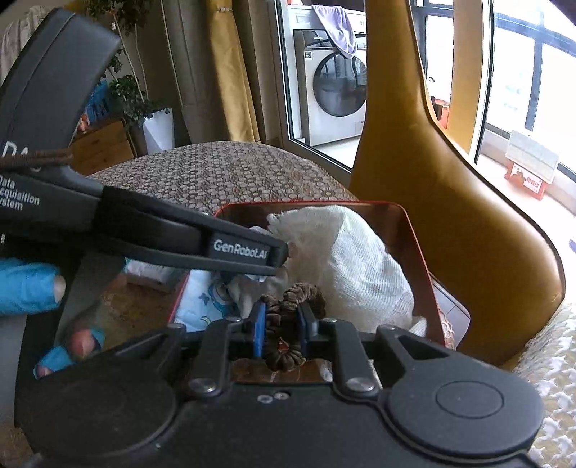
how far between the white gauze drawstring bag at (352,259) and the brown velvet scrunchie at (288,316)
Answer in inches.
2.7

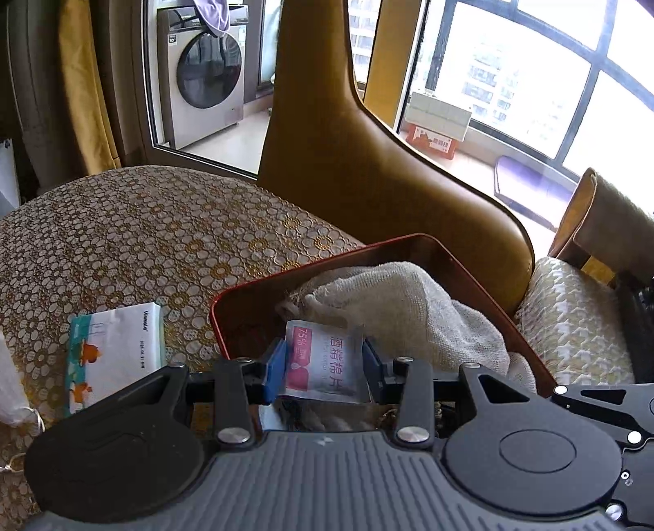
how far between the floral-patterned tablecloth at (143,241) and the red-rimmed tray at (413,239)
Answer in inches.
10.3

